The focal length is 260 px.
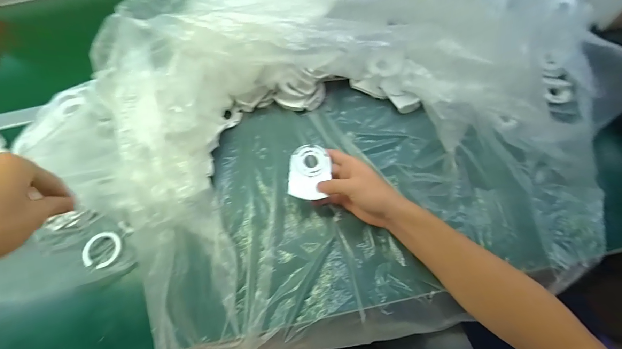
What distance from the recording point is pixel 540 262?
33.9cm

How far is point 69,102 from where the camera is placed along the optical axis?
0.471 m

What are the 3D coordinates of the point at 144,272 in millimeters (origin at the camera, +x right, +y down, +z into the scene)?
(-221, 130, 350)

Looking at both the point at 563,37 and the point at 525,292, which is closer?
the point at 525,292

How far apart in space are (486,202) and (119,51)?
58.0 cm

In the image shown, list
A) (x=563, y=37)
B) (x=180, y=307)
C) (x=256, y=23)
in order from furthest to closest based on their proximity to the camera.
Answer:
(x=563, y=37), (x=256, y=23), (x=180, y=307)

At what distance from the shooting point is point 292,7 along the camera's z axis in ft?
1.378

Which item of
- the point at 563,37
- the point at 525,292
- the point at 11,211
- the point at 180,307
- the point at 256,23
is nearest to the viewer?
the point at 11,211

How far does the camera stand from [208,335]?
335 mm

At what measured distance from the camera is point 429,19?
469 mm

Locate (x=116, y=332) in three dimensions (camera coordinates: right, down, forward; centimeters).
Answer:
(-25.8, 20.9, 34.9)

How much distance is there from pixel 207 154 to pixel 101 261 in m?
0.218

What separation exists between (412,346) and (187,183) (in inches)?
18.64

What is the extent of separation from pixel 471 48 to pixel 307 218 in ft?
1.264

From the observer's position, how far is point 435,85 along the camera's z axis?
0.402 meters

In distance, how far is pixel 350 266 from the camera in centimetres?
35.7

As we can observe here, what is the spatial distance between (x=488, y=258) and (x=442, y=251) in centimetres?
5.1

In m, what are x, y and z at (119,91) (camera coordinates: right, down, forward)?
(-0.263, -0.113, 0.362)

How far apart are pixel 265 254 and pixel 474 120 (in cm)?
36.0

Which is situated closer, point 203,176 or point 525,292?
point 525,292

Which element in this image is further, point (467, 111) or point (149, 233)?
point (467, 111)

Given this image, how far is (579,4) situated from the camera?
485 mm

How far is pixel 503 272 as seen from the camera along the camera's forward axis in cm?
29.9
